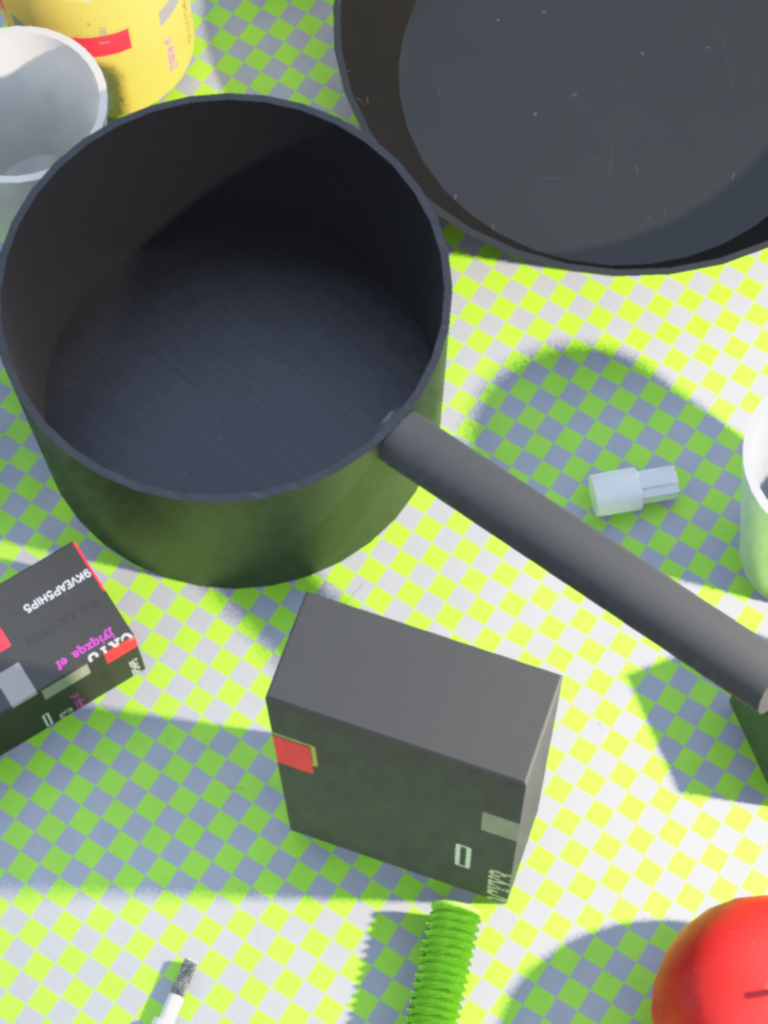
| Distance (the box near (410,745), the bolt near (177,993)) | 18.6 cm |
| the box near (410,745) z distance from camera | 72.2 cm |
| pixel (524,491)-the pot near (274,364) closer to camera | pixel (524,491) |
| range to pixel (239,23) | 101.8 cm |
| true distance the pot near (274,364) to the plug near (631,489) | 15.5 cm |
